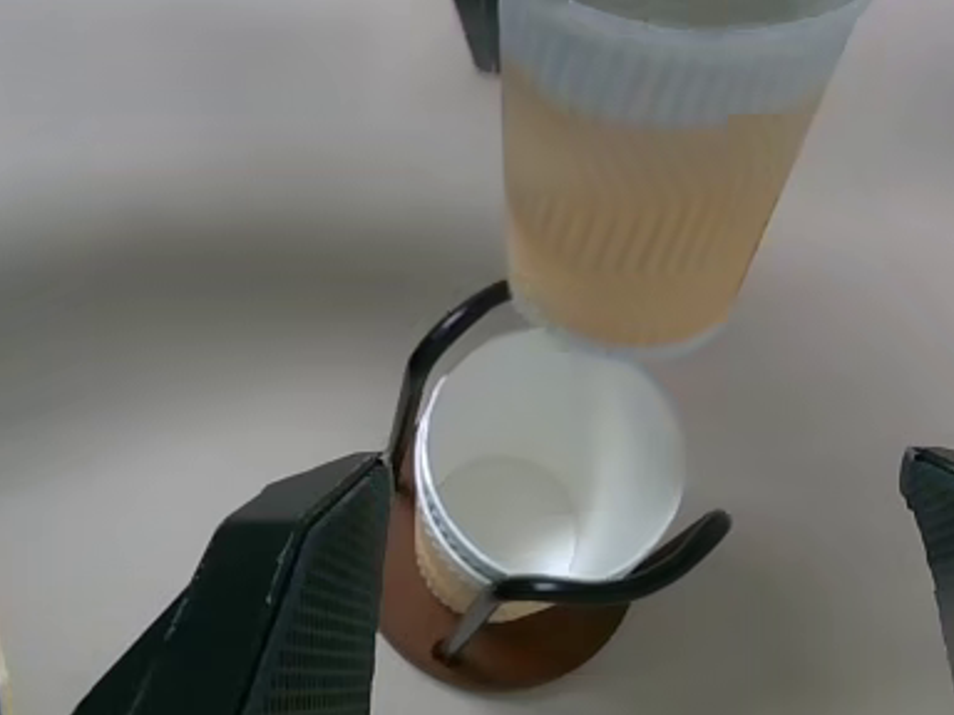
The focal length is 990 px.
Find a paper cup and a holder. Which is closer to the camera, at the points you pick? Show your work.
Paper cup: at (664, 83), depth ≈ 15.8 cm
Holder: at (515, 654), depth ≈ 33.0 cm
Compare the depths: 15.8 < 33.0
Closer to the camera: paper cup
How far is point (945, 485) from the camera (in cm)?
9.6
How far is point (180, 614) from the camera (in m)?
0.069
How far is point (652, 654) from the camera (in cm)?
34.4
